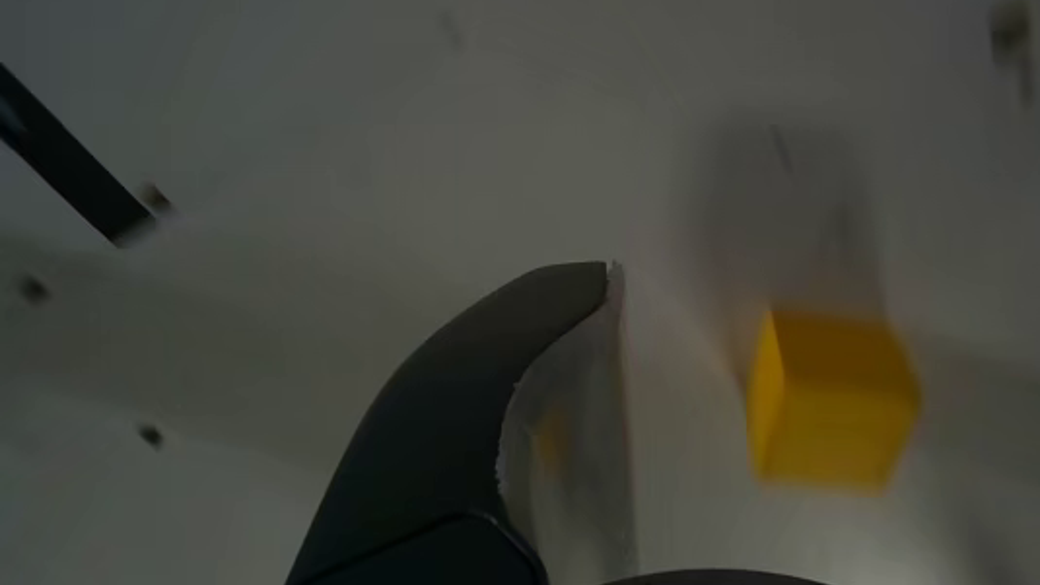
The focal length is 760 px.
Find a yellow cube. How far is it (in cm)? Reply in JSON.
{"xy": [836, 391], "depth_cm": 20.6}
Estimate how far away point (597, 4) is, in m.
0.195
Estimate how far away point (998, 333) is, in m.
0.242
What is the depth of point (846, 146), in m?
0.211
